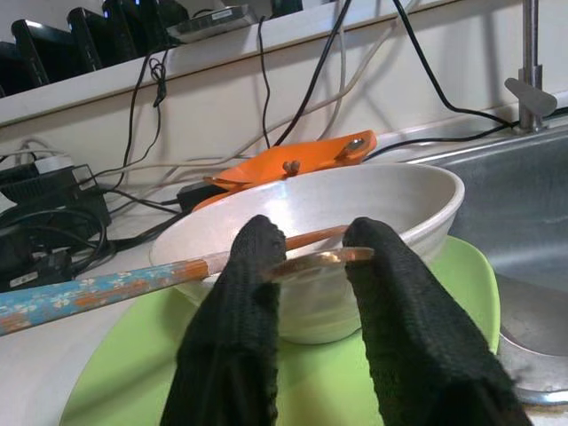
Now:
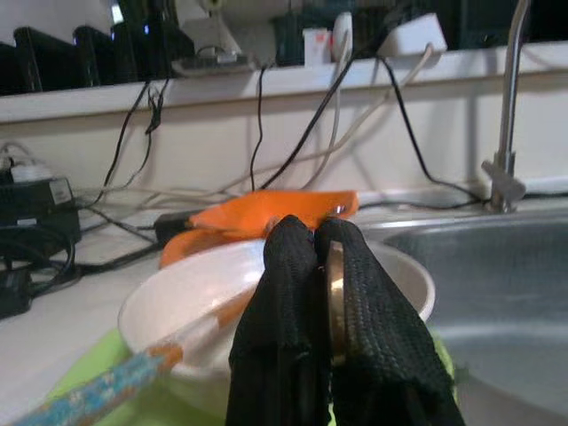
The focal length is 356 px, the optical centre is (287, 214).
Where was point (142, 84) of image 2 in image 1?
[142, 59]
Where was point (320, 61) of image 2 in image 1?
[319, 3]
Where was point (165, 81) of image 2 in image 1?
[165, 51]
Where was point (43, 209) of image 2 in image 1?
[71, 195]
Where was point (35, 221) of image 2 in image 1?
[64, 207]
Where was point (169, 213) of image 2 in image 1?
[190, 184]
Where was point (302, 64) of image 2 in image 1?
[300, 9]
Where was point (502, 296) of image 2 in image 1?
[541, 220]
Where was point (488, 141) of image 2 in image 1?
[509, 60]
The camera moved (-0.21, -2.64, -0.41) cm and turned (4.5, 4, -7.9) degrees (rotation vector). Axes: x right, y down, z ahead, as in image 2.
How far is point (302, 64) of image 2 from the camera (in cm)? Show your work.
Same point in image 1: (300, 9)
Lens distortion: small
Corrected for the turn = (300, 9) rotated by (-4.5, -4, 7.9) degrees = (300, 47)
Shift in y = 47 − 64 = -17 px
Pixels from centre = 47 − 214 = -167 px
Depth = (focal length × move down − pixels from centre × move ahead) ÷ shift = (356 × (-2.64) − (-167) × (-0.41)) ÷ (-17) = (-939.84 − 68.47) ÷ (-17) = -1008.31 ÷ (-17) = 59.3 cm
